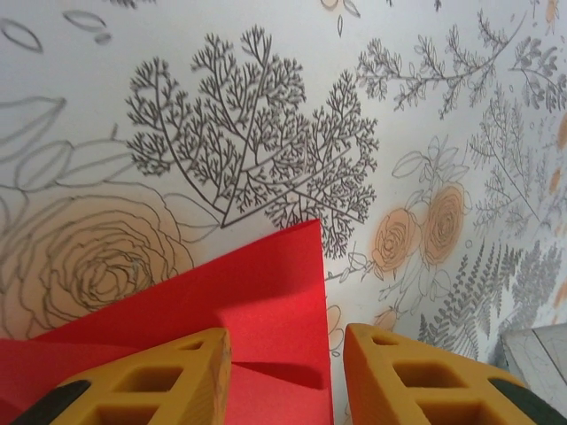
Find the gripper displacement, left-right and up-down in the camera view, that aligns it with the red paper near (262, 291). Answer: 7 mm to the left, 10 mm up.
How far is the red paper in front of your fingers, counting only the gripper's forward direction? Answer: 9 mm.
